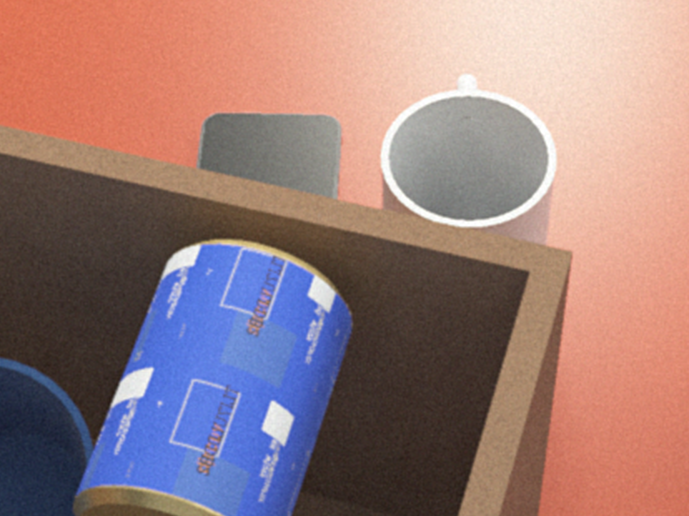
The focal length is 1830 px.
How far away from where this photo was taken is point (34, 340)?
2.658ft

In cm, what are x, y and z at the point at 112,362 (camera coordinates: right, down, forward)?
(-10.3, 4.6, 80.5)

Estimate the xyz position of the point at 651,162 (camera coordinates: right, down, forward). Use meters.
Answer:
(0.161, -0.050, 0.964)

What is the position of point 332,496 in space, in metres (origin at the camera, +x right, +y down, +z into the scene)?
(-0.006, 0.111, 0.848)

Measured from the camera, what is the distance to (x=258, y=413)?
63.1 cm

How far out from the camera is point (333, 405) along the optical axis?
778mm

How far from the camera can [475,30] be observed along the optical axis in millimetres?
1021

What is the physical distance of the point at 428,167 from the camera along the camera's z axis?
0.897 meters

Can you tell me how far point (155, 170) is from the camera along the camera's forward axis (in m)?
0.690

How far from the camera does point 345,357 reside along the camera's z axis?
74.3cm

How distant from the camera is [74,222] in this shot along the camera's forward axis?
0.721m

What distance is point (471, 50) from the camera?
101.3 centimetres
